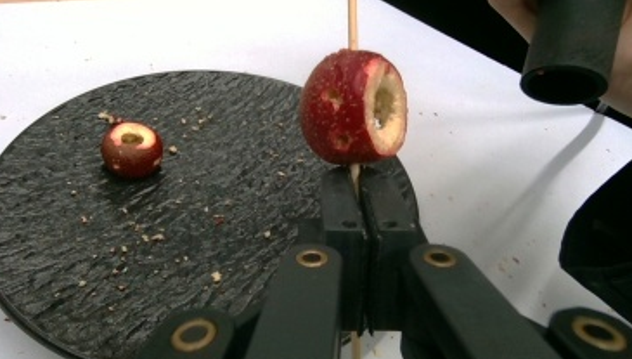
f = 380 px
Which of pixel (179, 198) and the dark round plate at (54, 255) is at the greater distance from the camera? Pixel (179, 198)
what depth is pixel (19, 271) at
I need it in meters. 0.140 meters
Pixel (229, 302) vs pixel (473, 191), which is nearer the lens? Pixel (229, 302)
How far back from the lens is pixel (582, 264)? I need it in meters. 0.146 meters
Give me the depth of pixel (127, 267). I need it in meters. 0.158 meters
